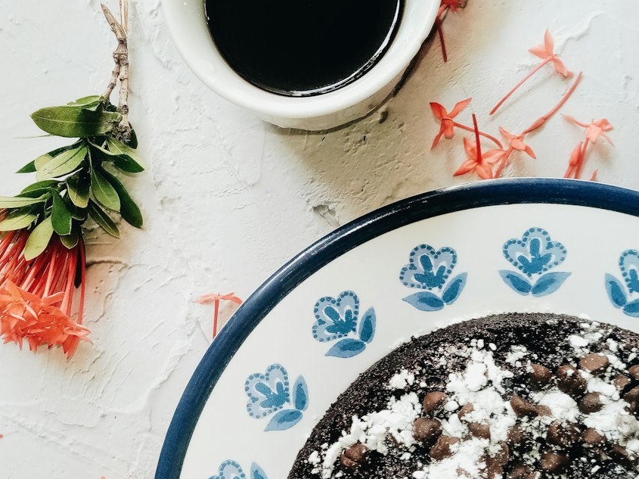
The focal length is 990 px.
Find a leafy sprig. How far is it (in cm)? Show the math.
Position in the image: (77, 168)
Edge pixels: (29, 259), (125, 27)
Span in pixels = √((125 − 29)² + (259 − 27)²) = 251 px
True span ≈ 8.2 cm
Depth = focal length × true span ÷ span in pixels = 990 × 8.2 ÷ 251 = 32.3 cm
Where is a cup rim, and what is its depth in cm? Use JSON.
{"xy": [351, 89], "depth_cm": 28.8}
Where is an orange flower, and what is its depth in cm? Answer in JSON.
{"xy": [17, 283], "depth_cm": 32.8}
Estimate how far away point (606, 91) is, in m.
0.326
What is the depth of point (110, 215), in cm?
33.6
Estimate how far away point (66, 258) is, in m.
0.331
